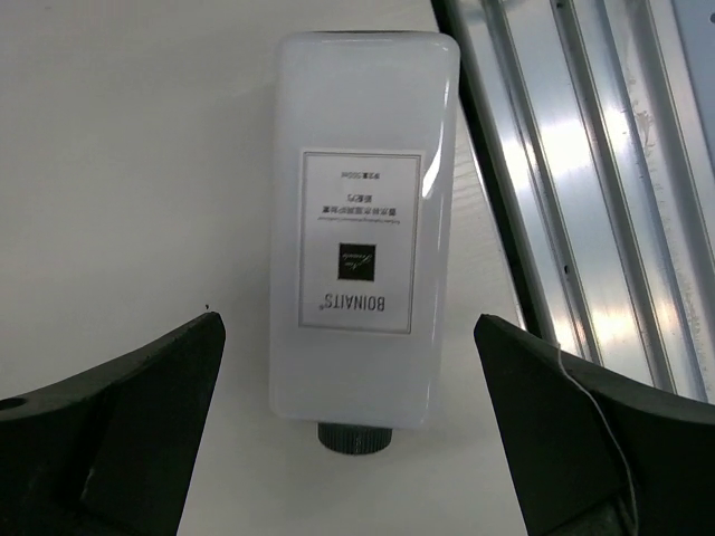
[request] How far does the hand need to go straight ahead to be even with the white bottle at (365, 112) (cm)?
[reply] Something like 7.2 centimeters.
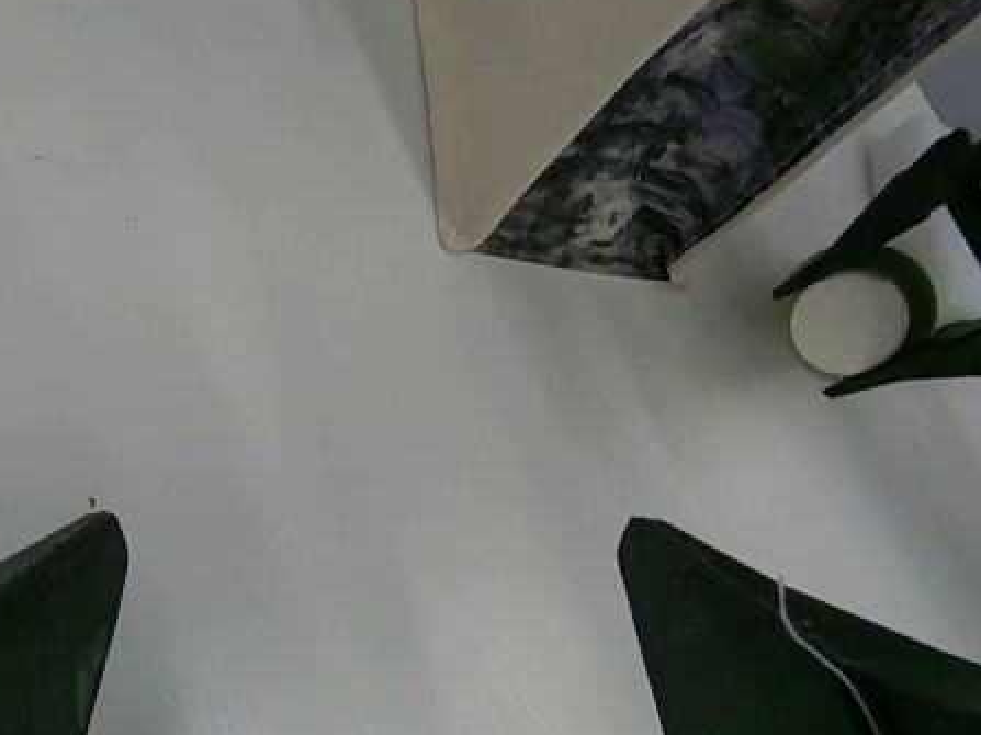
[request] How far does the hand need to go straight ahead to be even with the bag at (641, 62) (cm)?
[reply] Something like 23.4 centimeters.
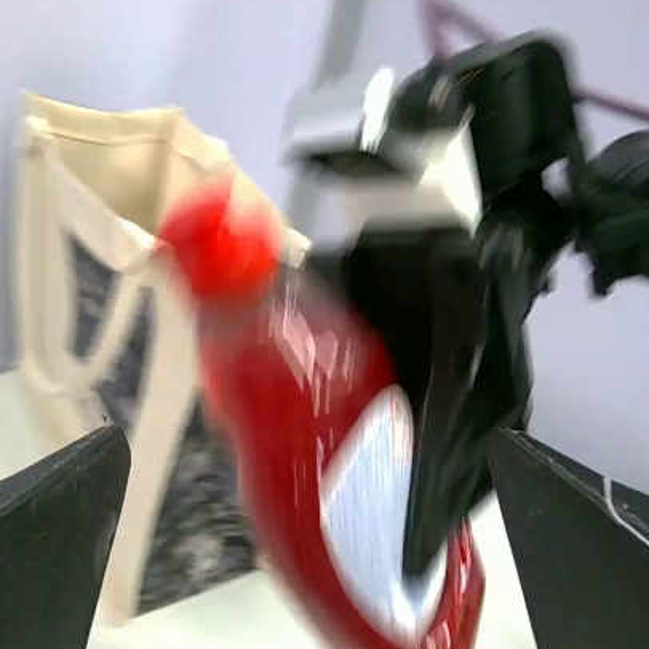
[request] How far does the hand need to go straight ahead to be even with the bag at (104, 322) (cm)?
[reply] Something like 24.7 centimeters.
